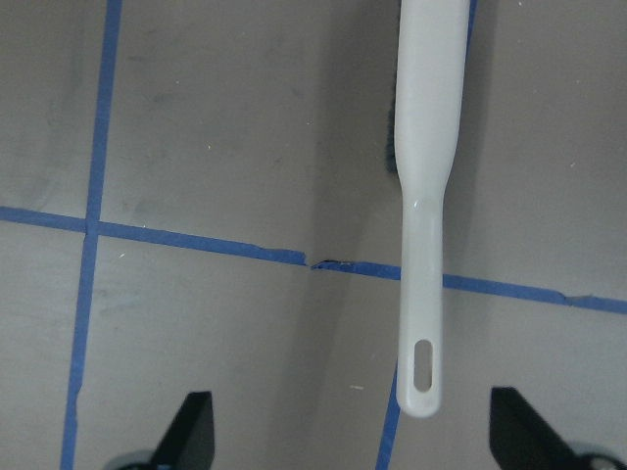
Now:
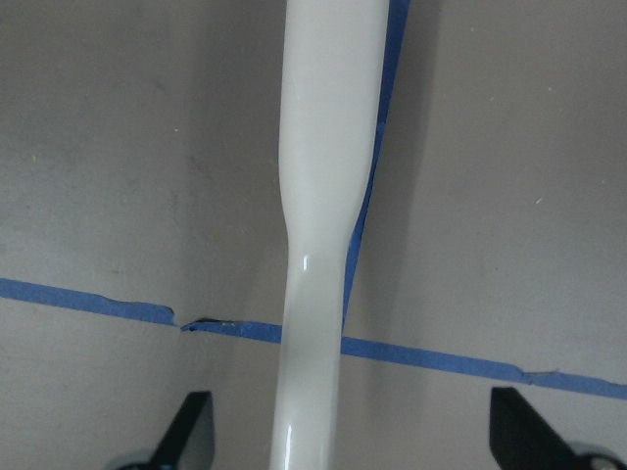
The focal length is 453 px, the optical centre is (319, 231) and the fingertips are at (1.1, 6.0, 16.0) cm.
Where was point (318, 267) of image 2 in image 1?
[427, 207]
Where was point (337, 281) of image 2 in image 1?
[439, 217]
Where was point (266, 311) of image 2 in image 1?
[372, 254]
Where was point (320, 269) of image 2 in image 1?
[428, 208]
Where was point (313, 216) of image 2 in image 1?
[422, 173]
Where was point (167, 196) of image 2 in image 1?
[301, 171]
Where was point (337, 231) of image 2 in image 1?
[438, 182]
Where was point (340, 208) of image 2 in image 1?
[439, 166]
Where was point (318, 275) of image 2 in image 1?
[427, 213]
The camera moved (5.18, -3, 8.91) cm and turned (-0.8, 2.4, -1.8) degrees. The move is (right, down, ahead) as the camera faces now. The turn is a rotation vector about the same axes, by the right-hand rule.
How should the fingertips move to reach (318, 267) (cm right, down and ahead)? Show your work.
In image 1: (427, 207)
Lens distortion: small
With the camera's turn undone = (427, 207) rotated by (0.8, -2.4, 1.8) degrees = (408, 204)
Parallax in x = 408 - 318 = 90 px
Pixels from centre = 408 - 319 = 89 px
Depth = (focal length · move right - pixels from centre · move ahead) / parallax = (453 · 5.18 - 89 · 8.91) / 90 = (2346.54 - 792.99) / 90 = 1553.55 / 90 = 17.3 cm
Right of the camera = (x - centre x) · depth / focal length = (318 - 319) · 17.3 / 453 = 0.0 cm
Down from the camera = (y - centre y) · depth / focal length = (267 - 231) · 17.3 / 453 = 1.4 cm
Offset = (right, down, depth) - fingertips = (0.0, 1.4, 17.3) - (1.1, 6.0, 16.0) = (-1.1, -4.6, 1.3) cm
Between the fingers? no
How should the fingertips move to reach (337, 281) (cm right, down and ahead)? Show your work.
In image 1: (439, 217)
Lens distortion: small
With the camera's turn undone = (439, 217) rotated by (0.8, -2.4, 1.8) degrees = (419, 214)
Parallax in x = 419 - 337 = 82 px
Pixels from centre = 419 - 319 = 100 px
Depth = (focal length · move right - pixels from centre · move ahead) / parallax = (453 · 5.18 - 100 · 8.91) / 82 = (2346.54 - 891) / 82 = 1455.54 / 82 = 17.8 cm
Right of the camera = (x - centre x) · depth / focal length = (337 - 319) · 17.8 / 453 = 0.7 cm
Down from the camera = (y - centre y) · depth / focal length = (281 - 231) · 17.8 / 453 = 2.0 cm
Offset = (right, down, depth) - fingertips = (0.7, 2.0, 17.8) - (1.1, 6.0, 16.0) = (-0.4, -4.0, 1.8) cm
Between the fingers? no
